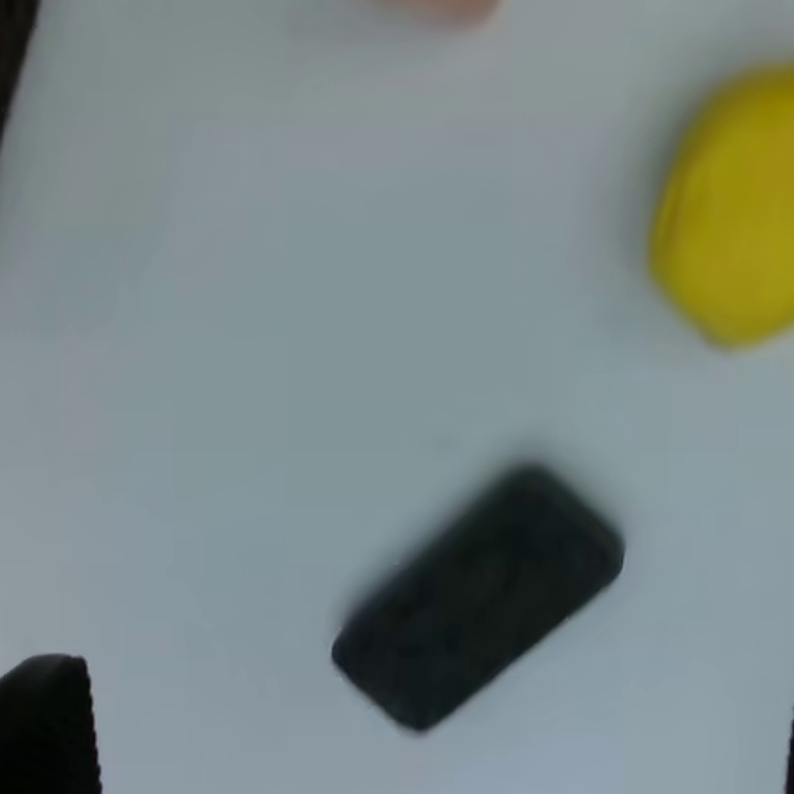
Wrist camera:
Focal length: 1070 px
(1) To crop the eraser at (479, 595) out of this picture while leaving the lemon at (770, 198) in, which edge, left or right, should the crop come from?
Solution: Left
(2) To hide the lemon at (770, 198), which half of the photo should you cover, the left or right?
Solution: Right
